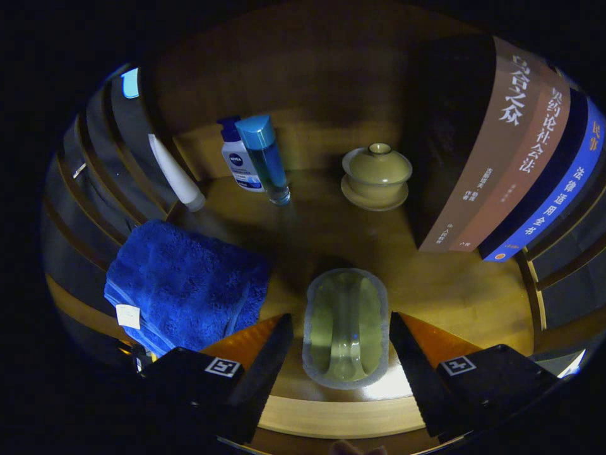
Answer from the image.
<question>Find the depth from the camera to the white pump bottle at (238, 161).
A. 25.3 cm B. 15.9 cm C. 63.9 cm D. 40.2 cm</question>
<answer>A. 25.3 cm</answer>
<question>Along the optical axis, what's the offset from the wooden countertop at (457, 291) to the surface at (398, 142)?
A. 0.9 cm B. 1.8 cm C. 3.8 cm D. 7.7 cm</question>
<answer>D. 7.7 cm</answer>
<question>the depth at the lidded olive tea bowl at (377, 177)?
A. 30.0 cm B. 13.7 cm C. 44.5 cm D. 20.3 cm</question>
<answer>D. 20.3 cm</answer>
